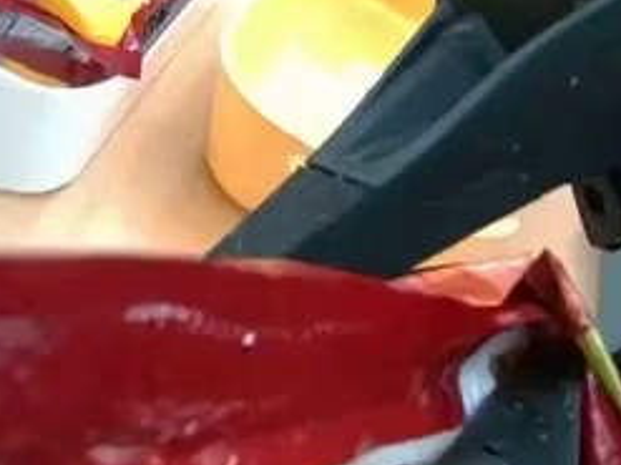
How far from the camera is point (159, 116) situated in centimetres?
40.6

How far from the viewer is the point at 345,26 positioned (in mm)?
483

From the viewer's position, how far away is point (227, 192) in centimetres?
37.6

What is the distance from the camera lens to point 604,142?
0.107 meters

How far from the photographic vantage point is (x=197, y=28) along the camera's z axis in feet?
1.455

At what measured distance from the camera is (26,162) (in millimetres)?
346

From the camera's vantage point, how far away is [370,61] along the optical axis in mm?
480

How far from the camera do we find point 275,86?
43.9 centimetres
